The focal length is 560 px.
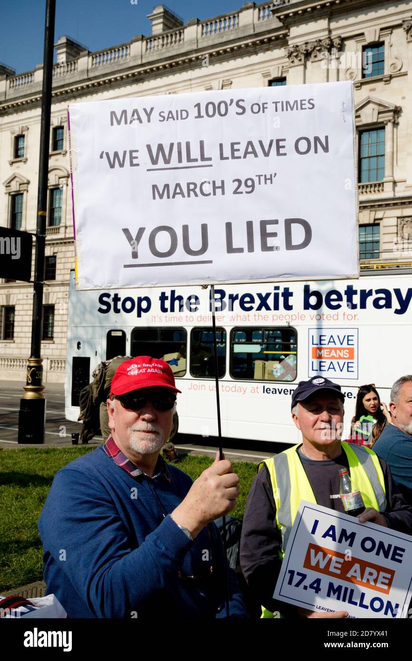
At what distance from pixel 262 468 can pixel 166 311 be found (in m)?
9.86

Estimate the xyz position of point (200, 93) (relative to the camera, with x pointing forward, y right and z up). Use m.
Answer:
(2.62, -0.03, 1.10)

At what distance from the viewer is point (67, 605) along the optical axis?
1.95 m

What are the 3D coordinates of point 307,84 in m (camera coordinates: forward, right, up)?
(2.64, 0.47, 1.15)

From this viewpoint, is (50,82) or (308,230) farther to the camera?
(50,82)

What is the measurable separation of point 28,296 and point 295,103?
130ft

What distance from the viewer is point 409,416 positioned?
357 centimetres

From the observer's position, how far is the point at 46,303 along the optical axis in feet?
127

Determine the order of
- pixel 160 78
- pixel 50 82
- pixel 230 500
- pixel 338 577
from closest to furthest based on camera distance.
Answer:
pixel 230 500
pixel 338 577
pixel 50 82
pixel 160 78

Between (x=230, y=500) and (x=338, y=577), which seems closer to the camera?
(x=230, y=500)

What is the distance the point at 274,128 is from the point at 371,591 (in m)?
2.17

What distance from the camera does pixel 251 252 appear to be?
8.64ft

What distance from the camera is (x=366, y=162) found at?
2769 centimetres

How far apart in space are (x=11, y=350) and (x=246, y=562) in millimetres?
39684

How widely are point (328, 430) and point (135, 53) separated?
37.2 meters

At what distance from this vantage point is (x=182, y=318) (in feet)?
40.9

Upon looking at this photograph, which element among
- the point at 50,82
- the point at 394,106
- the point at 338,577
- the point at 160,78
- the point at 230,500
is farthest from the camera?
the point at 160,78

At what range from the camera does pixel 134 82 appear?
1390 inches

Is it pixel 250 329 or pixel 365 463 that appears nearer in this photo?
pixel 365 463

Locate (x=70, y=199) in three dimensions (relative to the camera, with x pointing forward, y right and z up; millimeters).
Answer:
(38938, -9410, 9081)

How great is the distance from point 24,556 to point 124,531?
3602 mm

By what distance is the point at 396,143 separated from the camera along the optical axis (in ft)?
88.2

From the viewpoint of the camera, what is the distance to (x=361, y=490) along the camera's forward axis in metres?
2.88
